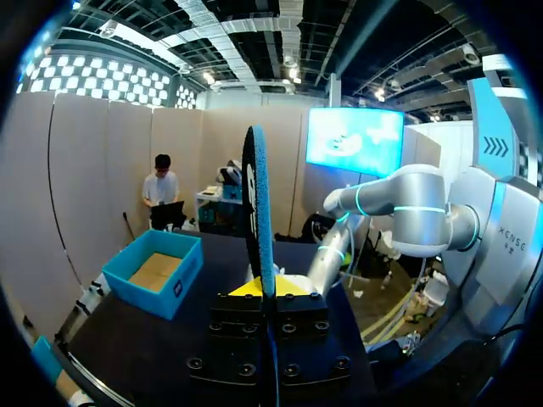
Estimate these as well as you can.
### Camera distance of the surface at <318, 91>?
5.45 meters

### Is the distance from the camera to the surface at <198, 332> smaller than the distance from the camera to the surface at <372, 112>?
Yes

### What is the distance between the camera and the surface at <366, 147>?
1.45 meters

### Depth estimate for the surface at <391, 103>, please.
4.45 meters

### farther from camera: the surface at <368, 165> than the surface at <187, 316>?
Yes

